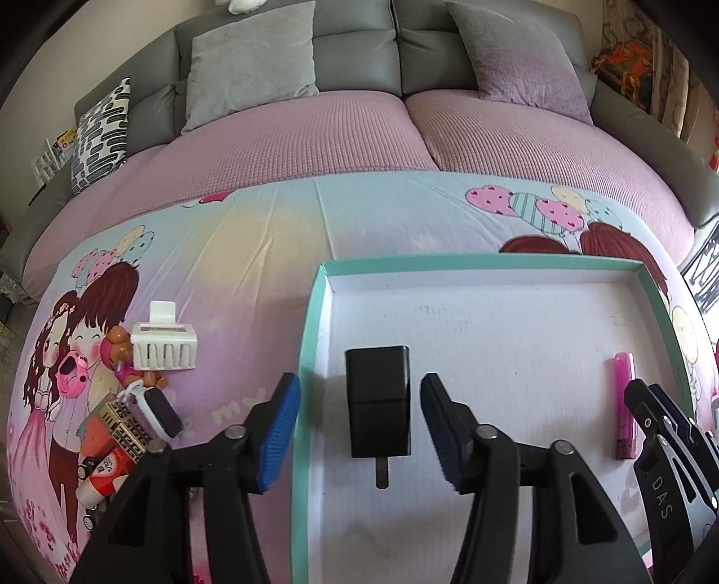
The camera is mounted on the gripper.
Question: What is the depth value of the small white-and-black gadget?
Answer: ~5.4in

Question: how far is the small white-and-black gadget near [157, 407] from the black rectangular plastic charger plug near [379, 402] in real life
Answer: ~5.6in

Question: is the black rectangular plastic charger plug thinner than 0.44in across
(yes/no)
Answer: no

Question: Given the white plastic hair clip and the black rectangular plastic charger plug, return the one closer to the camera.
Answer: the black rectangular plastic charger plug

